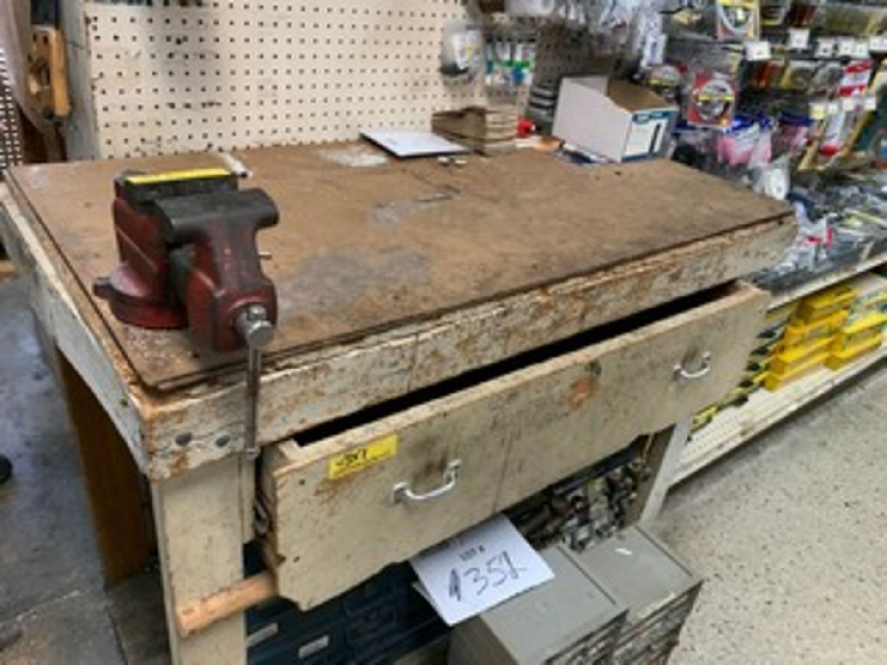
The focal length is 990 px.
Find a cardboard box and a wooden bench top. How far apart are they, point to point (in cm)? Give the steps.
Cardboard box: pixel (613, 118), depth ≈ 213.1 cm
Wooden bench top: pixel (398, 235), depth ≈ 162.6 cm
Gap in the image plane ≈ 53.2 cm
Depth gap = 213.1 - 162.6 = 50.5 cm
Straight-line distance = √(gap in the image plane² + depth gap²) = √(53.2² + 50.5²) = 73.4 cm
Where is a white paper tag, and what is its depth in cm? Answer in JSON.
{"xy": [479, 570], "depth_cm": 181.5}
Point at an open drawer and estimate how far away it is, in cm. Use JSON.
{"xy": [489, 443], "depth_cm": 156.9}
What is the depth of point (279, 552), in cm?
142.5
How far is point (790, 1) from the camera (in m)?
2.427
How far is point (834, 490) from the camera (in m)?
2.843
